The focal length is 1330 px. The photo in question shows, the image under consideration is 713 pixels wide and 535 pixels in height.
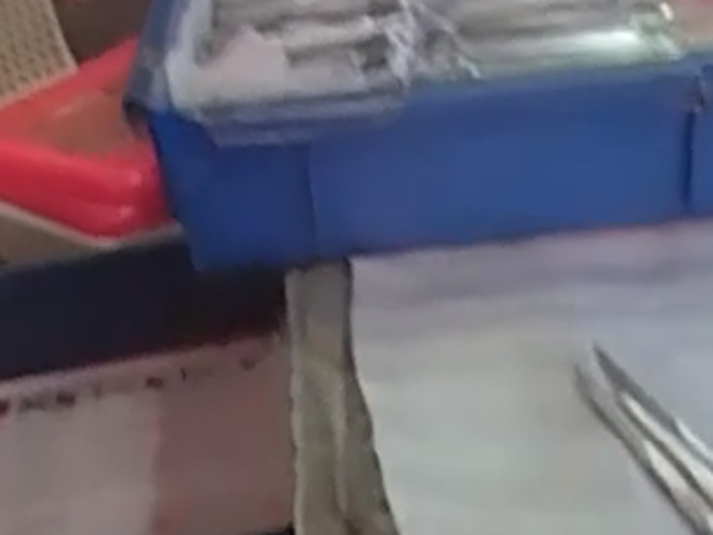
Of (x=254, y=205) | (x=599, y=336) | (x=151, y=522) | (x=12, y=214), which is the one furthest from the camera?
(x=12, y=214)

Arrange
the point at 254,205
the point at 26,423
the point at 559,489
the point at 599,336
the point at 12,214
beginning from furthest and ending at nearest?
1. the point at 12,214
2. the point at 26,423
3. the point at 254,205
4. the point at 599,336
5. the point at 559,489

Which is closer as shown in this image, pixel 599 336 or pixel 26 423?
pixel 599 336

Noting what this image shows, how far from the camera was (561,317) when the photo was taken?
18.90 inches

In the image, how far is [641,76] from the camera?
1.599 feet

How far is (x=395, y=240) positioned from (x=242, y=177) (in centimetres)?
6.9

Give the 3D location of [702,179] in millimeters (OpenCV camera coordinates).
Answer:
(137, -35, 522)

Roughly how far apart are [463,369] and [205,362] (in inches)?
14.15

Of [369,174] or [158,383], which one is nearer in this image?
[369,174]

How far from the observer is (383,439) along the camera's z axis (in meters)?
0.409

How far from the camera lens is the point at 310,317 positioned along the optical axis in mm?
498

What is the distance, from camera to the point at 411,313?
1.626 ft

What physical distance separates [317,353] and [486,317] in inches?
2.51

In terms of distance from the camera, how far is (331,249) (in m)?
0.539

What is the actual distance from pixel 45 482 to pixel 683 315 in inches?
14.48

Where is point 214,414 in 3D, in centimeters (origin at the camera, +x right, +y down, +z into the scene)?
(-8.0, 8.3, 75.5)

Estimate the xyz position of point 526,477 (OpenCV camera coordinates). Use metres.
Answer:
(0.052, 0.064, 0.403)

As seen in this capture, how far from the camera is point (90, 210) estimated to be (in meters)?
1.180

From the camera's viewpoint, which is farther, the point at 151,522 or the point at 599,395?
the point at 151,522

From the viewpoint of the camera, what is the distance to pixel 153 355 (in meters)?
0.789

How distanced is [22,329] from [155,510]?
0.581ft

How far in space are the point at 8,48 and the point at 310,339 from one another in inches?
41.27

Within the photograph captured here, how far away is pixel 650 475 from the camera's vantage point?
398 millimetres
